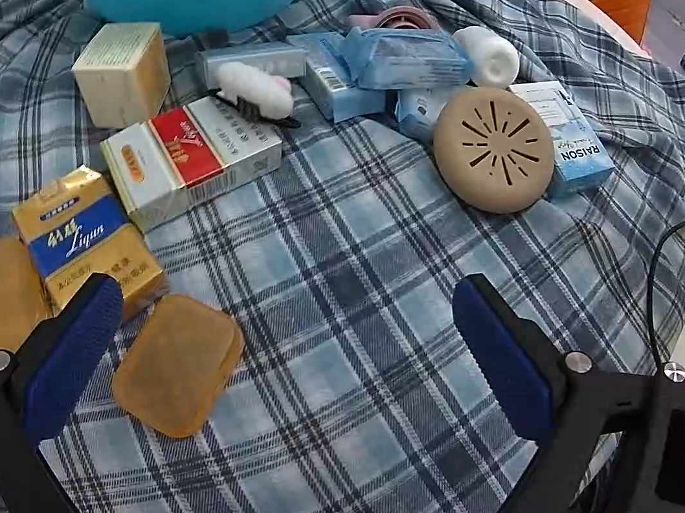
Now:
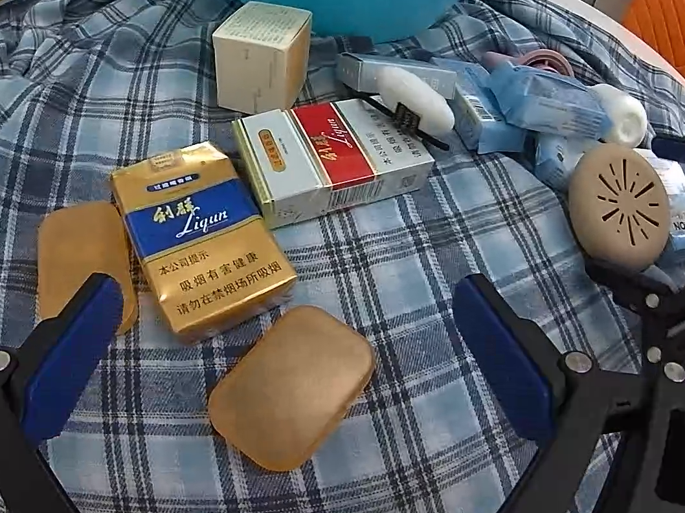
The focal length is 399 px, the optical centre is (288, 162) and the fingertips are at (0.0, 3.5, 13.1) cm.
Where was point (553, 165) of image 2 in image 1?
[415, 119]
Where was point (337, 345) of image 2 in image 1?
[206, 325]
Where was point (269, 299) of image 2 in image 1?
[150, 293]
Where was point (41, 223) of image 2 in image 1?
out of view
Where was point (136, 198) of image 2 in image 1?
[33, 228]
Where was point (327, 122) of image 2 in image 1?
[180, 126]
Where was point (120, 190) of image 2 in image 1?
[21, 224]
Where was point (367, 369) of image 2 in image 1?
[232, 342]
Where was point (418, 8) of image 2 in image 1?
out of view
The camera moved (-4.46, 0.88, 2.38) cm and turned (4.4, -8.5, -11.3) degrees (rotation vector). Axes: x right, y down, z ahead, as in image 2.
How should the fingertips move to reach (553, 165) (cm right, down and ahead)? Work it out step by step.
Same point in image 1: (415, 119)
Lens distortion: too large to triangulate
Depth by eye ≈ 20.2 cm
Right of the camera ≈ 16.0 cm
Down from the camera ≈ 0.2 cm
From the fingertips = (right, down, depth) - fingertips = (16.0, 0.2, 20.2) - (0.0, 3.5, 13.1) = (16.0, -3.3, 7.1) cm
Between the fingers? no
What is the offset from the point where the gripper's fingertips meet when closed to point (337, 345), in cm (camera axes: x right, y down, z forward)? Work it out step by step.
Same point in image 1: (206, 325)
Lens distortion: too large to triangulate
Depth by eye ≈ 13.3 cm
Right of the camera ≈ 1.8 cm
Down from the camera ≈ 6.6 cm
From the fingertips = (right, down, depth) - fingertips = (1.8, 6.6, 13.3) - (0.0, 3.5, 13.1) = (1.8, 3.1, 0.2) cm
Between the fingers? no
